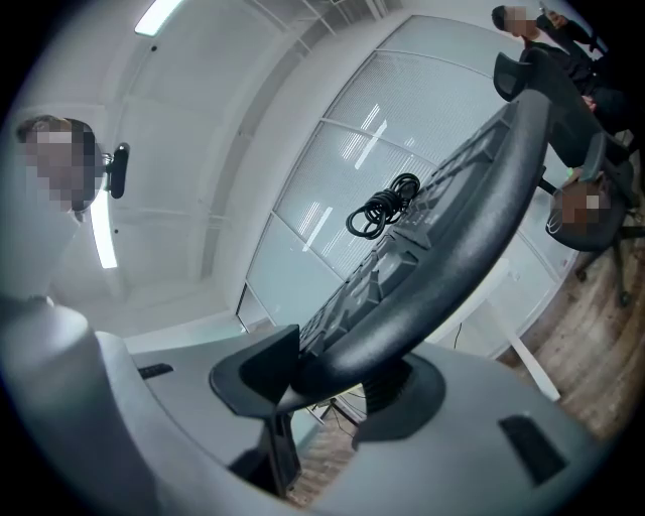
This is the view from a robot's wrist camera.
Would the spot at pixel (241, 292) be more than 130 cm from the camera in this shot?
Yes
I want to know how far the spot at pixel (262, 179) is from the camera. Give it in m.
1.631 m
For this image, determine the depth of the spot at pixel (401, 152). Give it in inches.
34.4 in
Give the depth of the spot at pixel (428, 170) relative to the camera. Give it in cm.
79.8 cm
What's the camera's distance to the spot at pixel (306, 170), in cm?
133.0 cm
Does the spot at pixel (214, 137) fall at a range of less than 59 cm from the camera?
No
